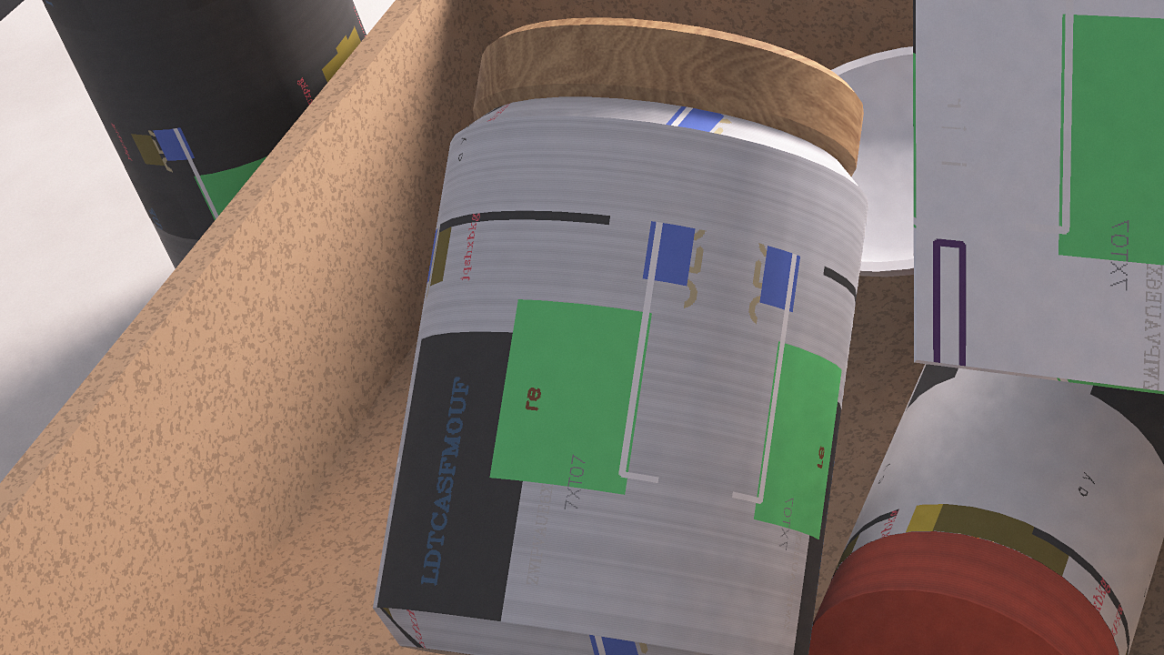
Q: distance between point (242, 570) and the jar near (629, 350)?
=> approximately 19.2 centimeters
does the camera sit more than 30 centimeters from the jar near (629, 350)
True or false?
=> true
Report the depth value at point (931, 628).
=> approximately 40.3 centimeters
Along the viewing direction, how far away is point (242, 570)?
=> approximately 54.3 centimeters
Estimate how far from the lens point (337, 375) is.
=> approximately 57.6 centimeters
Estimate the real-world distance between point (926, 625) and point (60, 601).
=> approximately 19.4 centimeters
